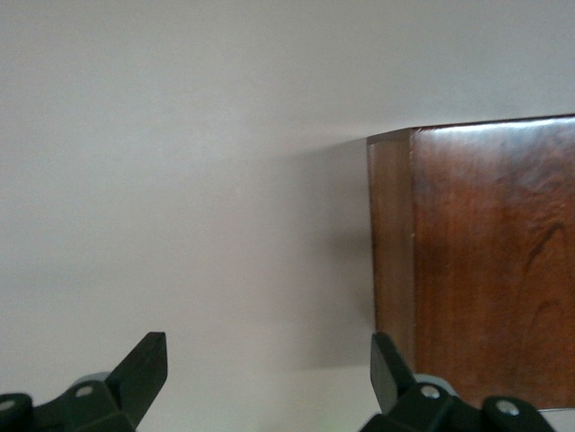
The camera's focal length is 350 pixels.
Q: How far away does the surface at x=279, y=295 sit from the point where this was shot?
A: Roughly 61.4 cm
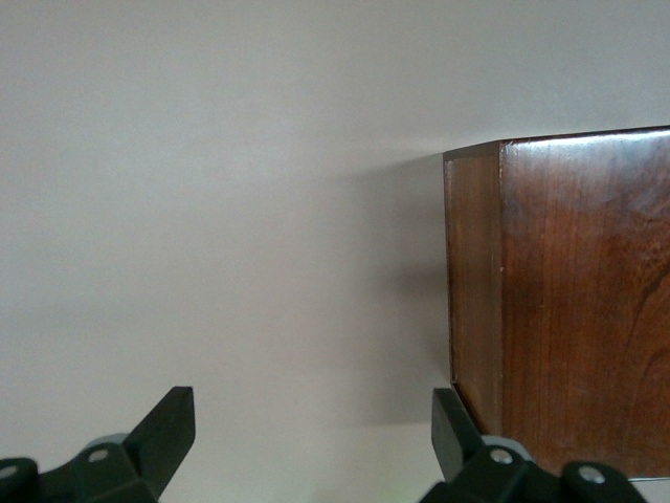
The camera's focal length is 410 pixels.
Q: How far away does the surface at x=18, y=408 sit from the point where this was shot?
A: Roughly 64.2 cm
